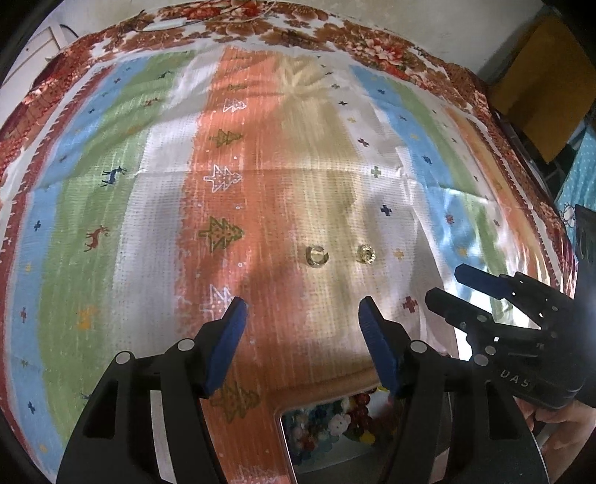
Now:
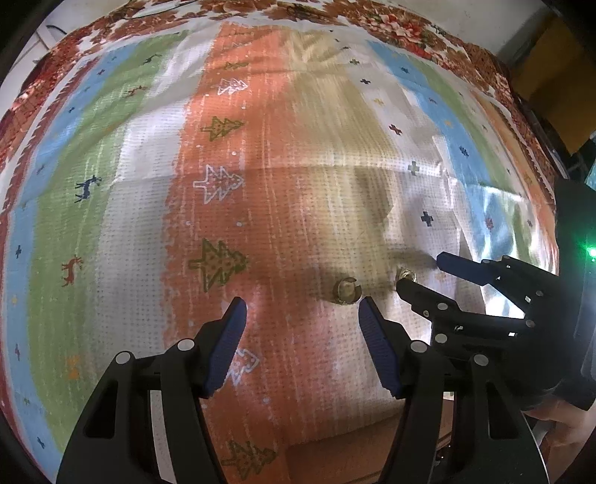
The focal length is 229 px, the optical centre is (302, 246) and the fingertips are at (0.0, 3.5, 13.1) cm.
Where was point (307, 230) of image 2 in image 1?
[288, 213]
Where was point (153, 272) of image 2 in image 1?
[170, 238]
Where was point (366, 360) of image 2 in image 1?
[335, 314]
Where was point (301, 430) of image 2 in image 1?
[281, 373]
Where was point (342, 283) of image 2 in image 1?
[314, 252]
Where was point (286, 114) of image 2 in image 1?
[276, 129]
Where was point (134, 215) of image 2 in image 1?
[156, 198]
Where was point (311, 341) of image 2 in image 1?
[289, 292]
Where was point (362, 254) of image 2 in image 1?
[330, 232]
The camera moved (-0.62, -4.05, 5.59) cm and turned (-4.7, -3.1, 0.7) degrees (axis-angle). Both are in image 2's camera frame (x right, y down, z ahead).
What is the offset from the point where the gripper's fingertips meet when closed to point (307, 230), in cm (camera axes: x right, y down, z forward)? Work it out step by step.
In image 1: (288, 213)
Lens distortion: small
Without the rotation = (288, 213) rotated by (4.7, 3.1, -0.7) degrees = (300, 194)
Shift in y = 194 − 230 = -36 px
Pixels from centre = 194 − 246 = -52 px
Depth = (focal length × move down − pixels from centre × move ahead) / shift = (229 × (-4.05) − (-52) × 5.59) / (-36) = (-927.45 − (-290.68)) / (-36) = -636.77 / (-36) = 17.7 cm
Right of the camera = (x − centre x) × depth / focal length = (307 − 302) × 17.7 / 229 = 0.4 cm
Down from the camera = (y − centre y) × depth / focal length = (230 − 246) × 17.7 / 229 = -1.2 cm
Offset = (right, down, depth) − fingertips = (0.4, -1.2, 17.7) − (0.0, 3.5, 13.1) = (0.4, -4.7, 4.6) cm
Would closing now pinch that exact spot? no
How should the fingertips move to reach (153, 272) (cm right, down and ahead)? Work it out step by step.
In image 1: (170, 238)
Lens distortion: too large to triangulate
Estimated depth ≈ 13.9 cm
Right of the camera ≈ -10.7 cm
Down from the camera ≈ 1.9 cm
Offset = (right, down, depth) − fingertips = (-10.7, 1.9, 13.9) − (0.0, 3.5, 13.1) = (-10.7, -1.6, 0.8) cm
Would closing now pinch that exact spot? no
